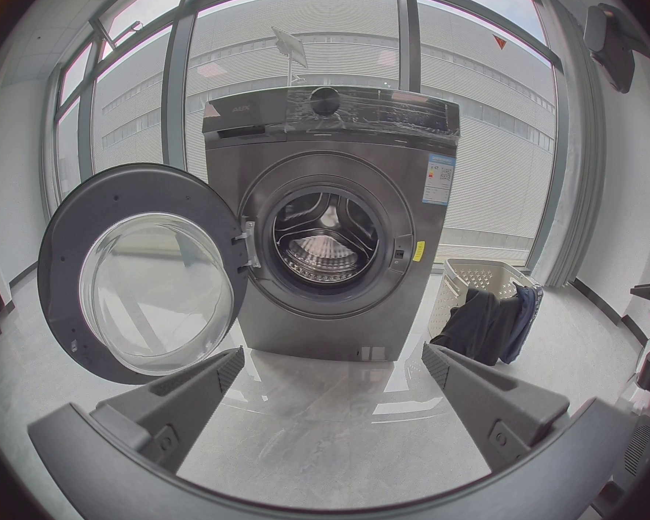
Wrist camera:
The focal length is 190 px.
In this photo, does pixel (358,195) lie less than 53 centimetres from the point the shot was taken from?
yep
Can you estimate how far pixel (358,195) is from pixel (380,204)? Give it in centimetres.
roughly 5.4 centimetres
What distance is pixel (380,204) from the camera at? Give it in centimetres.
roughly 40.7 centimetres
